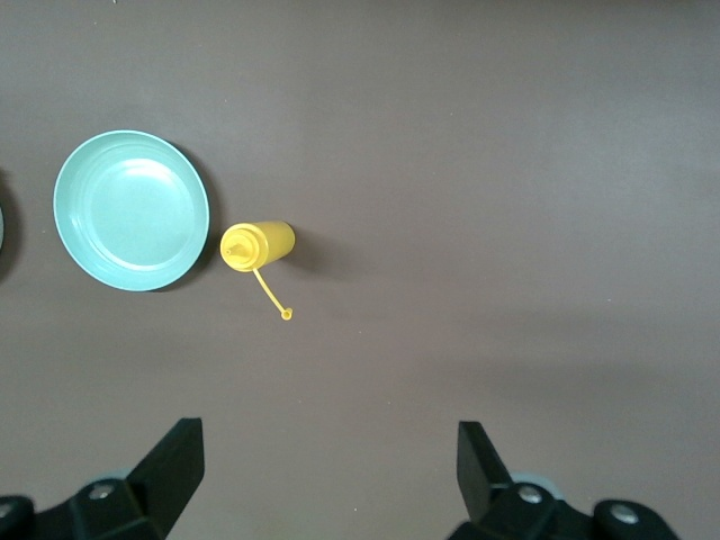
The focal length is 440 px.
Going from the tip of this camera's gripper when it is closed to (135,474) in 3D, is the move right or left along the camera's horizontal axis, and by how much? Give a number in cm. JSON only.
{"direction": "left", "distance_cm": 5.0}

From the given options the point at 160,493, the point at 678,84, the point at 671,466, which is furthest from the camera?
the point at 671,466

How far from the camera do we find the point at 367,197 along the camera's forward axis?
54.6cm

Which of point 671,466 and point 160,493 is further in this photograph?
point 671,466

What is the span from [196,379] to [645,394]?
603 millimetres

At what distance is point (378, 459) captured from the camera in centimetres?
60.3

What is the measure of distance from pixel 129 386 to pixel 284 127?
0.413 m

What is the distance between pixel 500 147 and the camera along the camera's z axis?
530 millimetres

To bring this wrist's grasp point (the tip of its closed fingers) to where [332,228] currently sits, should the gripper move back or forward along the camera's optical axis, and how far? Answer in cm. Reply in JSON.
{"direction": "forward", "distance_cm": 39.0}

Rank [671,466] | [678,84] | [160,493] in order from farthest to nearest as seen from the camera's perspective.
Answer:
1. [671,466]
2. [678,84]
3. [160,493]

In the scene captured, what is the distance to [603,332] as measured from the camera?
0.560 metres

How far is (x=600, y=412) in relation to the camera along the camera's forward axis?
0.577m

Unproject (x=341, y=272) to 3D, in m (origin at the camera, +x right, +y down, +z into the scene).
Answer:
(-0.027, 0.001, 0.562)

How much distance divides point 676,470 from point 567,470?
0.474 feet

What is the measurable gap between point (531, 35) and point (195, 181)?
0.440 m

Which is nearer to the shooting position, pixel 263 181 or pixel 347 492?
pixel 263 181

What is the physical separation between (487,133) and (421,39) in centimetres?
13.6

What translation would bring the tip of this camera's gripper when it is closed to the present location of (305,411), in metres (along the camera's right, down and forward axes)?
(-0.068, 0.131, 0.433)

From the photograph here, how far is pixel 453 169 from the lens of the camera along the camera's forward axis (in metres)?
0.536

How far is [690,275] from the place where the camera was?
0.543 m

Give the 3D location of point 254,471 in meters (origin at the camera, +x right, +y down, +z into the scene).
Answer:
(-0.153, 0.284, 0.615)

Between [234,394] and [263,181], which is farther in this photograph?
[234,394]

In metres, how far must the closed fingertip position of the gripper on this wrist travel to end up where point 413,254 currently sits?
0.406

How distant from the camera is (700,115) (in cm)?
51.4

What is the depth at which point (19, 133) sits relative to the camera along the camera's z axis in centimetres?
55.5

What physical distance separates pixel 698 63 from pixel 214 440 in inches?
30.63

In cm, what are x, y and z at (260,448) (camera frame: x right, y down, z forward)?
(-14.4, 24.8, 60.9)
